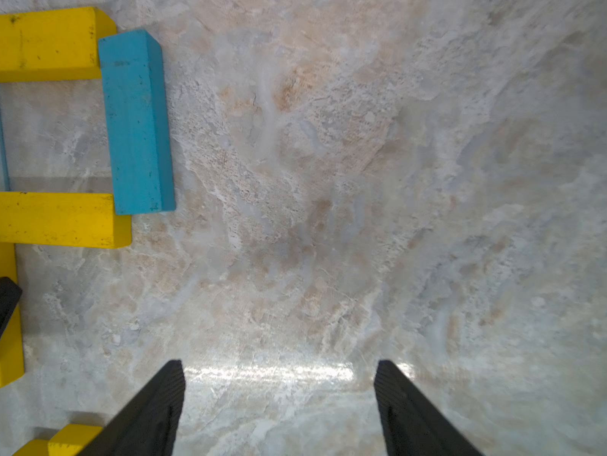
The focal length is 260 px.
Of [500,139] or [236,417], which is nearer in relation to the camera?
[500,139]

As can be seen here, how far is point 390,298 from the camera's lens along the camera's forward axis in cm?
14.2

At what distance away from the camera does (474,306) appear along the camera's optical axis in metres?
0.139

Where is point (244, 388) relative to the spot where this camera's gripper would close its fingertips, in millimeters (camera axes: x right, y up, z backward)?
(-29, -39, -57)

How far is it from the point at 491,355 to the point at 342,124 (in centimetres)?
13.6

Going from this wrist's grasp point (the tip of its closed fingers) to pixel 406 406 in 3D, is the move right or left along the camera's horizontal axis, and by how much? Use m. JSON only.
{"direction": "right", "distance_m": 0.036}

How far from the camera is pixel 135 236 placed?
0.151 meters

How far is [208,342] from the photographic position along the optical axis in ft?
0.497

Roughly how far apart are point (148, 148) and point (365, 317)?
0.146 metres

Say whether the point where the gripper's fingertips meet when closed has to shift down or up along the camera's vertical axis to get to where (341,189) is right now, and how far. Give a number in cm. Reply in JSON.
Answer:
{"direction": "up", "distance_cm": 7.0}

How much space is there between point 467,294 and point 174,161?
0.574 ft

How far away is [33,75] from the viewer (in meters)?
0.141

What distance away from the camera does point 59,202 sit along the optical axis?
139 mm

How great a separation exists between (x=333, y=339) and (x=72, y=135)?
19.9cm

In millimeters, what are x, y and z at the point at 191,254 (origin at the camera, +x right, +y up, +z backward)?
(-68, -15, -149)

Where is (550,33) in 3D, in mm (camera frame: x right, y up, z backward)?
(113, 83, -128)

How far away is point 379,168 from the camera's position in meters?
0.138

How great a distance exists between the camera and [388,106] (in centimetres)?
13.5

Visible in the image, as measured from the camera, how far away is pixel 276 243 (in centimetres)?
14.4

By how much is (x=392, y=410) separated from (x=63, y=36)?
22.8 centimetres

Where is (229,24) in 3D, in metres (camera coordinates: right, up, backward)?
(-0.041, 0.105, -0.139)

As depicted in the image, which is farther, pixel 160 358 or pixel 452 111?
pixel 160 358

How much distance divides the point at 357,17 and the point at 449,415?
0.200 metres

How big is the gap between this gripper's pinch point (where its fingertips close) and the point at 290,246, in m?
0.064

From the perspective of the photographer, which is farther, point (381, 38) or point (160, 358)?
point (160, 358)
